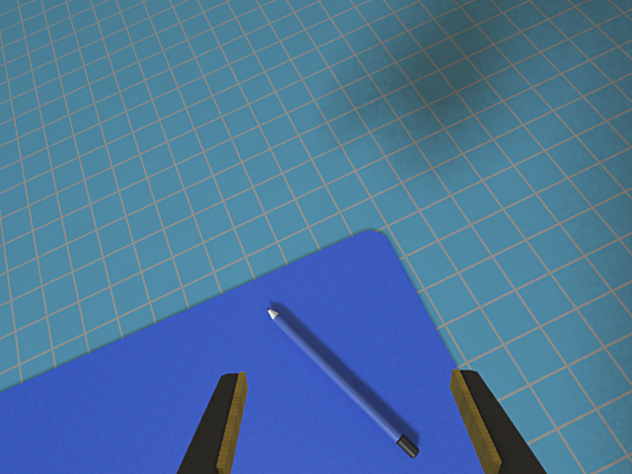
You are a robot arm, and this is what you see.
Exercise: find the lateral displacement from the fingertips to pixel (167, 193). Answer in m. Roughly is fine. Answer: 0.14 meters to the left.
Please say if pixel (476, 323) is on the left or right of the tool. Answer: Right.
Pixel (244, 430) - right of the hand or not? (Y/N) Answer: N.
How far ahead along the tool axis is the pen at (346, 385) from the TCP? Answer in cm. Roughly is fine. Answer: About 8 centimeters.
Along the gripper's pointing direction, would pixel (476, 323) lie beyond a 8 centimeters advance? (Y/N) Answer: Y.
